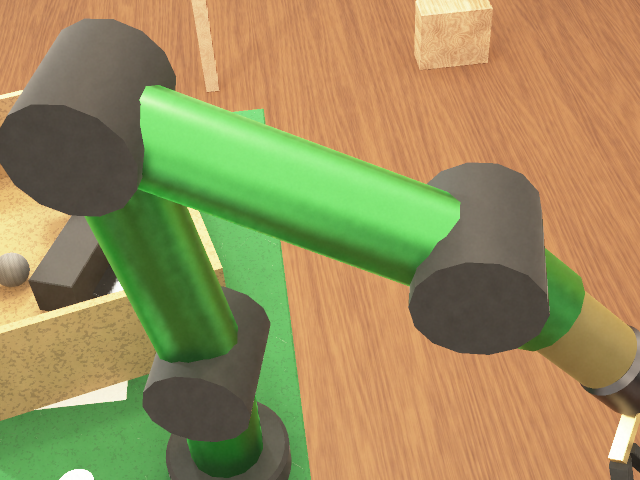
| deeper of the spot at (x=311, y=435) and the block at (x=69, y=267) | spot at (x=311, y=435) |
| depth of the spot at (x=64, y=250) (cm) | 99.1 |
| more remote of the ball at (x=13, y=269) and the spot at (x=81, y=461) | ball at (x=13, y=269) |
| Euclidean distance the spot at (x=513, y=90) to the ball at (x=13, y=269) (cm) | 212.0 |
